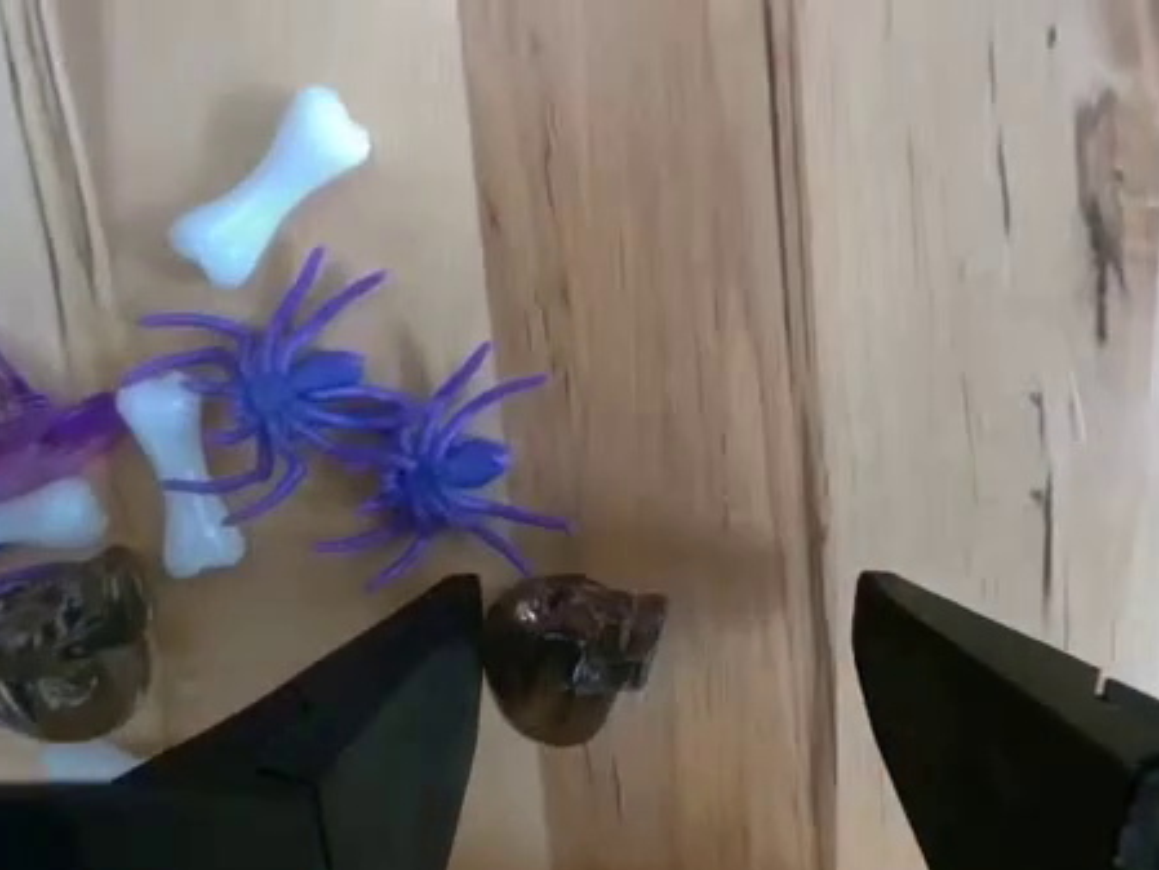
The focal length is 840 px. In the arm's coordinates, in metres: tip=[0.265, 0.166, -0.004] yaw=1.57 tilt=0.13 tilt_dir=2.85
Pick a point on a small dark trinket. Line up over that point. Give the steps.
Small dark trinket: at (571, 631)
Where the gripper would land: (677, 592)
Error right in the image ≈ -0.014 m
Error up in the image ≈ -0.001 m
Image right, in the arm's axes = (cos(yaw), sin(yaw)) = (cos(1.57), sin(1.57)) = (0.001, 1.000)
Image up, in the arm's axes = (-sin(yaw), cos(yaw)) = (-1.000, 0.001)
Move = error right · image right + error up · image up = -0.014 · (0.001, 1.000) + (-0.001) · (-1.000, 0.001) = (0.001, -0.014) m
Target = tip + move = (0.265, 0.166) + (0.001, -0.014) = (0.266, 0.152) m
Distance to move = √(0.001² + (-0.014)²) = 0.014 m
Lined up before the move (within 0.02 m)? 0.014 < 0.02, so yes
